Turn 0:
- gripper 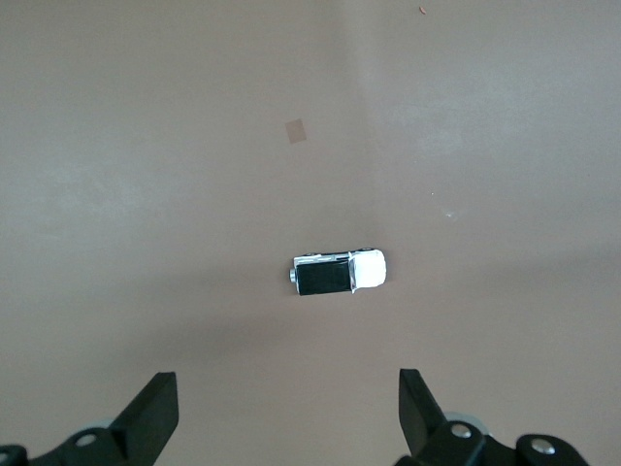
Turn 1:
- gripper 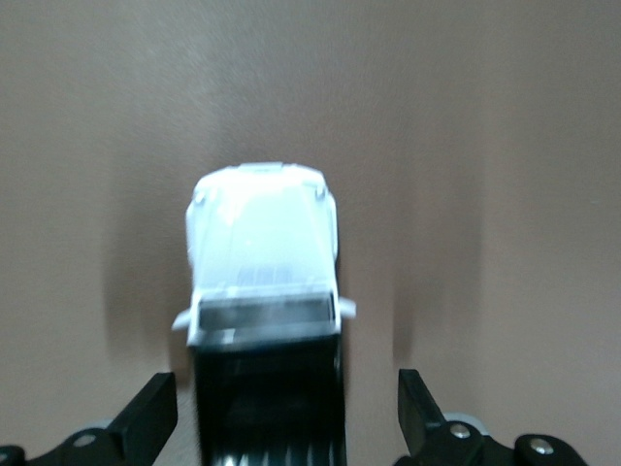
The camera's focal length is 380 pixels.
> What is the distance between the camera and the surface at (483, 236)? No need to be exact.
16 centimetres
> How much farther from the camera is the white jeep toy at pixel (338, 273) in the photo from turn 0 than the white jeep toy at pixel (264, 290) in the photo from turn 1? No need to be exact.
38 centimetres
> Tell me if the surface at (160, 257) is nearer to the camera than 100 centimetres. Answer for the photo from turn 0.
yes
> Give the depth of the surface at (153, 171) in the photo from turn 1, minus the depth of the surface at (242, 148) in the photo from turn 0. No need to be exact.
-38 centimetres
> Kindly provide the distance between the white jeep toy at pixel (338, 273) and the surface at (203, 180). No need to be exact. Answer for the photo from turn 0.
23 centimetres
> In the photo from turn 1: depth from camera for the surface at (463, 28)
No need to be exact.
15 centimetres
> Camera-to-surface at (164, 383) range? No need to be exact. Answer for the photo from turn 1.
14 centimetres
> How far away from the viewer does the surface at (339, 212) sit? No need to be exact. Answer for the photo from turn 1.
15 centimetres
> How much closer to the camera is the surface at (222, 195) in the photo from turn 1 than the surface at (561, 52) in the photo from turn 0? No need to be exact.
37 centimetres
